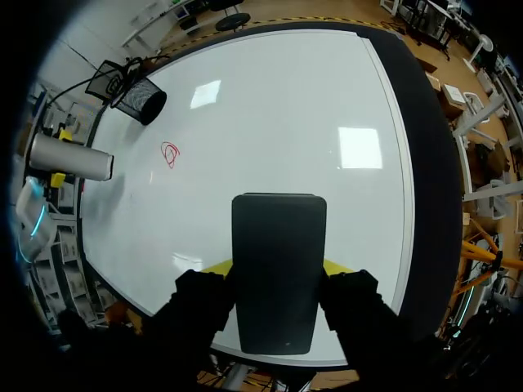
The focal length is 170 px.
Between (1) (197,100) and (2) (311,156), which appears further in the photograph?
(1) (197,100)

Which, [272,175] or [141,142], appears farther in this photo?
[141,142]

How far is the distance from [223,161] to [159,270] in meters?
0.21

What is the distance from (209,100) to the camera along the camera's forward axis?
0.23 meters

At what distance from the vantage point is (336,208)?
0.591ft

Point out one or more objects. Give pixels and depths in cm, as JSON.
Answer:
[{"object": "eraser", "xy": [276, 268], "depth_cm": 8.5}]

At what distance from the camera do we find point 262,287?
0.277 feet

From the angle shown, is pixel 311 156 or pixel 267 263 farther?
pixel 311 156

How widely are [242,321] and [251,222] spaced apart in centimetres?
6.4

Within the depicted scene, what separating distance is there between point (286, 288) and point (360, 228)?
127 mm

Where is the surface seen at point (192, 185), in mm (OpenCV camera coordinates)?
(-111, -16, 218)

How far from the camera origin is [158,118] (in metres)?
0.25

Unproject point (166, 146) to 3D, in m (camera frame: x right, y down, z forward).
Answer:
(-0.178, -0.083, 0.238)

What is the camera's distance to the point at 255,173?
20.2cm

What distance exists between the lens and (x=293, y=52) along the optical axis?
215 mm

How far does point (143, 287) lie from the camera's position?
0.22m

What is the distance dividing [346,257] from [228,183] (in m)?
0.16

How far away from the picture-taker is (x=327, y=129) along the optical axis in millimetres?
191
